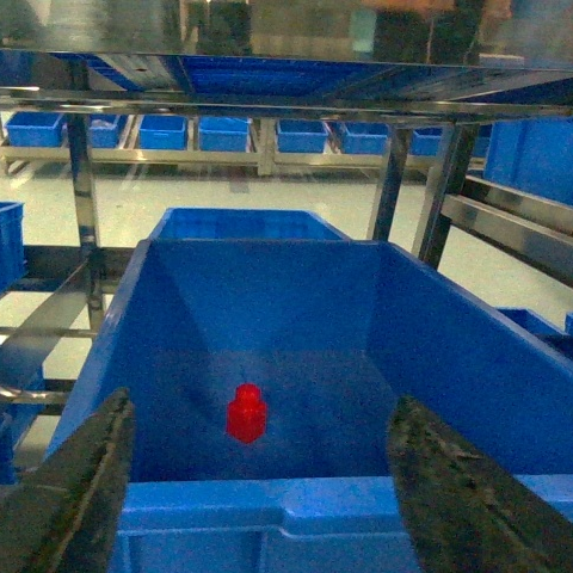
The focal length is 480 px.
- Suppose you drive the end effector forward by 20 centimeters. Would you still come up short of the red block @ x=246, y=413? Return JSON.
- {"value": true}
